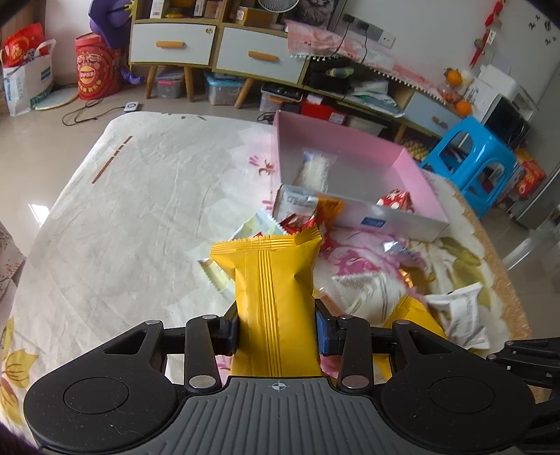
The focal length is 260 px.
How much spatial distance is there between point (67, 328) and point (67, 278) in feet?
0.168

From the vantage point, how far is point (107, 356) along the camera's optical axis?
0.203ft

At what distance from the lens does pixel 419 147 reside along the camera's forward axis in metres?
1.354

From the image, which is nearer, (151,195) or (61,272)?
(61,272)

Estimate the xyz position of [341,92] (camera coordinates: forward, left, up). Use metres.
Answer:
(1.017, -0.274, 0.678)

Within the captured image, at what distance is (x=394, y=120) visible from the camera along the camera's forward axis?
1133 mm

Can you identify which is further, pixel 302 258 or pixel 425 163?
pixel 425 163

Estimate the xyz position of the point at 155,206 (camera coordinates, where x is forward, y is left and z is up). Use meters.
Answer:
(0.263, 0.137, 0.040)

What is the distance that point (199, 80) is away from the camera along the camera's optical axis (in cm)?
100.6

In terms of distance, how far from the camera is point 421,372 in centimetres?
5.8

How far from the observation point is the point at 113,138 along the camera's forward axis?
1.013 feet

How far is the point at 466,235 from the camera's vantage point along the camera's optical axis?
0.410m

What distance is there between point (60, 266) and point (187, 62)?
103.4cm

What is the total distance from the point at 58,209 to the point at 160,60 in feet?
3.176

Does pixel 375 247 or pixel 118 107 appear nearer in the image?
pixel 375 247

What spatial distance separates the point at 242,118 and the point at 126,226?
3.173ft

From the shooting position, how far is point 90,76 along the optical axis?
800 mm

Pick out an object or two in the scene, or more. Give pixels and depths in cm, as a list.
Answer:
- blue stool (479, 157): 86.8 cm
- pink box (413, 164): 40.5 cm
- pale packet (315, 168): 33.0 cm
- floral cloth (122, 210): 24.8 cm
- red packet (397, 199): 33.3 cm
- yellow snack packet (273, 280): 13.1 cm
